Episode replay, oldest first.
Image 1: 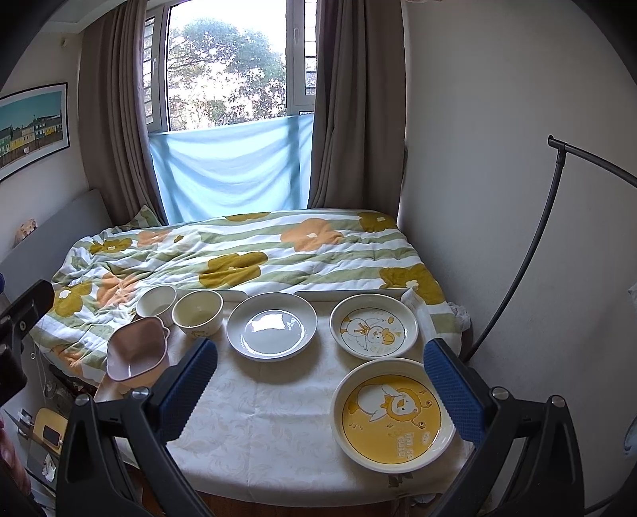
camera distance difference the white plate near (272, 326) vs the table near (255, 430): 184 millimeters.
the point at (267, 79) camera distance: 1209 millimeters.
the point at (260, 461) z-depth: 265 millimeters.
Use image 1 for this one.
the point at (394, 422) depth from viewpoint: 308 millimeters.
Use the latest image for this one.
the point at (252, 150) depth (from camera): 1438 millimeters.
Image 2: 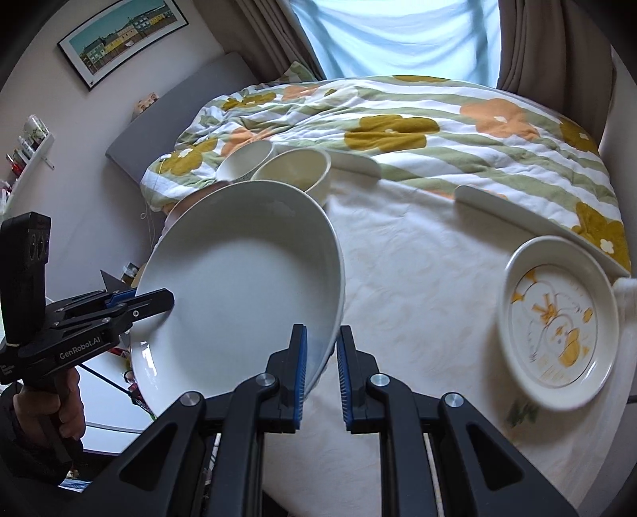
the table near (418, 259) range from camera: 245 millimeters.
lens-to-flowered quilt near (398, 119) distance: 660 millimeters.
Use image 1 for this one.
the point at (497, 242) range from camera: 660 millimeters.
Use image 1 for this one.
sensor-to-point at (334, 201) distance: 1502 millimeters.
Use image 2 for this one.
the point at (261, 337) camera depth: 139 millimeters.
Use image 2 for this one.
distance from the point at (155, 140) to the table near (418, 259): 1396 millimeters.
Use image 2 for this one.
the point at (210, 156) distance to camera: 882 millimeters.
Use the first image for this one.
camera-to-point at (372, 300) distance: 535 millimeters.
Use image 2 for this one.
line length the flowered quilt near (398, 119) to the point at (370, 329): 734 millimeters.
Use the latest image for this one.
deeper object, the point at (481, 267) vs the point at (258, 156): The point at (258, 156).
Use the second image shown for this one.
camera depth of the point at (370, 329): 228 millimeters.
